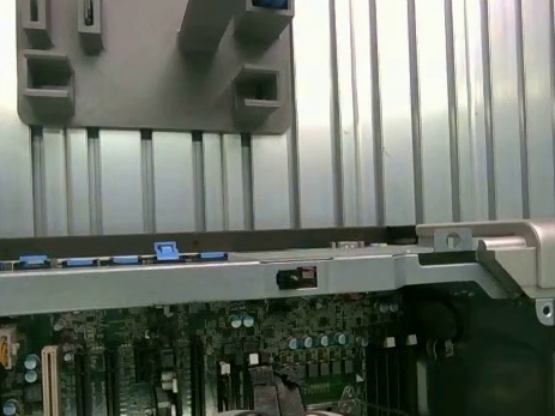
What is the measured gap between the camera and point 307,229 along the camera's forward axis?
1.276 ft

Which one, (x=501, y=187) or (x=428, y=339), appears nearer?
(x=428, y=339)

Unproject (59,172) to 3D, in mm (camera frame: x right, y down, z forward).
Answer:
(-164, -27, 348)

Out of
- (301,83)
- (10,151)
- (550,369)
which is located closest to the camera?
(550,369)

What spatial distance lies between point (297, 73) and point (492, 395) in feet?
0.952

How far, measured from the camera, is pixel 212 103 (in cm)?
38.4

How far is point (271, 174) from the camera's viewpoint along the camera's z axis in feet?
1.313

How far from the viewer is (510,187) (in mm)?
474

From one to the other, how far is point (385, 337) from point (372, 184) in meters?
0.134

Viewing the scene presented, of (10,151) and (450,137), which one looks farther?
(450,137)

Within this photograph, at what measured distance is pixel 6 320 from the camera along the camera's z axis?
1.021ft

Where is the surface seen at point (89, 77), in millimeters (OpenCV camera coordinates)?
(-142, -98, 354)

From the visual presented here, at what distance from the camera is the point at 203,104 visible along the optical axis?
38.1 cm

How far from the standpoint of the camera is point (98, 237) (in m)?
0.341

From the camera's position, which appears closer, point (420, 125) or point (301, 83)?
point (301, 83)

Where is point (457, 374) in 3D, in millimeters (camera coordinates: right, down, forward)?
(137, 128, 360)

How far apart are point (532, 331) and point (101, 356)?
0.284m

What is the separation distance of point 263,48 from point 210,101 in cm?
6.5

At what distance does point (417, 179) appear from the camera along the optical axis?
1.454 feet

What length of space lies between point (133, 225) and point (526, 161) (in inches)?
15.07

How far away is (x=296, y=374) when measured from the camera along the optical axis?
1.217 feet

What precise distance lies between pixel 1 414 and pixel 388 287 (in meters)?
0.273

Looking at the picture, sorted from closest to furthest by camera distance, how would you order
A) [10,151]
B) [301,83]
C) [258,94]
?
[10,151] < [258,94] < [301,83]
